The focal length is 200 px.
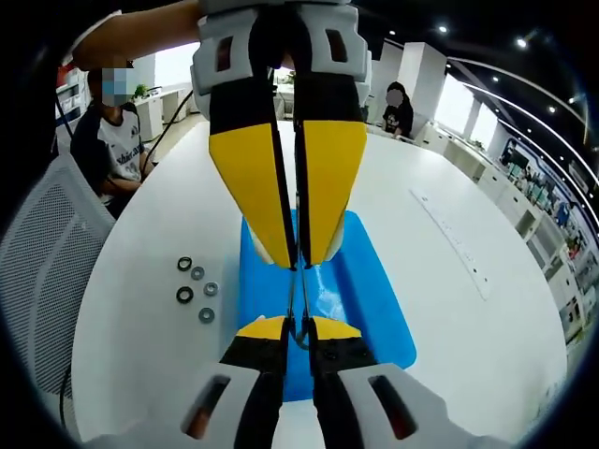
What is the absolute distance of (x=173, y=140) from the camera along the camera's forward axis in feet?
7.573

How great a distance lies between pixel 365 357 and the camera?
0.209 ft

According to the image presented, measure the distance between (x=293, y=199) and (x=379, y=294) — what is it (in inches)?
7.70

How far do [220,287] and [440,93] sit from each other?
5092 millimetres

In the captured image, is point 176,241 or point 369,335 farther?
point 176,241

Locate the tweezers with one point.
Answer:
(295, 296)

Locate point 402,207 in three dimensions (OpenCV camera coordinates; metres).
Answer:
(0.194, -0.041, 0.343)

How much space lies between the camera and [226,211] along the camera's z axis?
263 mm

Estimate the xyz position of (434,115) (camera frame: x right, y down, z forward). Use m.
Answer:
(3.022, -2.570, 3.190)

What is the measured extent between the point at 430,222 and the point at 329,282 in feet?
0.858

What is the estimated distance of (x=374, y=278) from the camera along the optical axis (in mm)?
165

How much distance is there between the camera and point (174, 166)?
0.344 m

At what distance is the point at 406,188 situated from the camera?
0.403m

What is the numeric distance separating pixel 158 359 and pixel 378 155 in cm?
64.3

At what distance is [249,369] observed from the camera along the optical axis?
0.055 metres

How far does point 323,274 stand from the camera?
21.0 cm

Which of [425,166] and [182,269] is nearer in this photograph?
[182,269]
